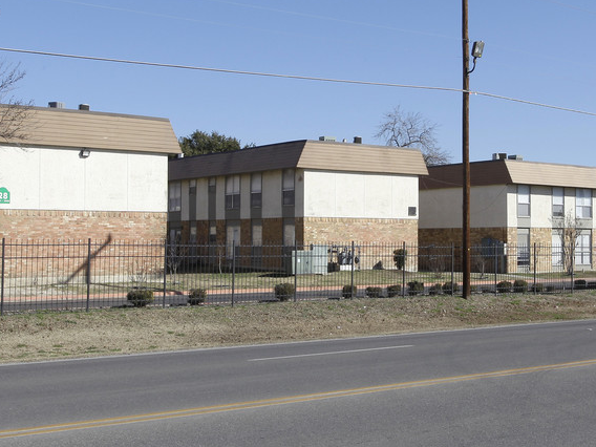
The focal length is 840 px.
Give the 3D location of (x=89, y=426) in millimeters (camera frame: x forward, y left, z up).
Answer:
(8818, 2180, -2129)

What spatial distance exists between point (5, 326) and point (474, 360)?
1089 centimetres

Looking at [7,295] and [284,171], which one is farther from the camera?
[284,171]

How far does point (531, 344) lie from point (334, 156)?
91.5 ft

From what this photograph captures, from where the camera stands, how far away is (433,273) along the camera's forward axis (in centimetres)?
4291

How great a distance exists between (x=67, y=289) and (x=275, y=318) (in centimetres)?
1146

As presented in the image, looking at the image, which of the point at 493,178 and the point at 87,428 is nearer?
the point at 87,428

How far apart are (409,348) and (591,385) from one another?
5.26 meters

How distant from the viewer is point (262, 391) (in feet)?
35.9

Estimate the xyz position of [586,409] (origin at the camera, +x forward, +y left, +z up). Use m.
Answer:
(9.42, -3.30, -2.13)

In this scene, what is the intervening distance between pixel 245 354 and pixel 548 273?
1338 inches

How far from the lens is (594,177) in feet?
172

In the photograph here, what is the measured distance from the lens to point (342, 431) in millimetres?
8375

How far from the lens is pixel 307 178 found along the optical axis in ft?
141

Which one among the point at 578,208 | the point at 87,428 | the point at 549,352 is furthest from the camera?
the point at 578,208

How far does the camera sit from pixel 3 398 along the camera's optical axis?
10.8 meters

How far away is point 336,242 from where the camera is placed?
144 feet

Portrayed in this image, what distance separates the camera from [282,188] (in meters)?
44.6

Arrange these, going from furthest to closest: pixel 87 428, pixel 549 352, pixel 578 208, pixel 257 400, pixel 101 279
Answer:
pixel 578 208 > pixel 101 279 > pixel 549 352 > pixel 257 400 > pixel 87 428

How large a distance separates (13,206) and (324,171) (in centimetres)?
1601

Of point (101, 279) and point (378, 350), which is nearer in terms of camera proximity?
point (378, 350)

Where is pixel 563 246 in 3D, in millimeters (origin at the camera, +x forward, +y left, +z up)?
(47409, -15258, -1294)

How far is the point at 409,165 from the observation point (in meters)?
46.1
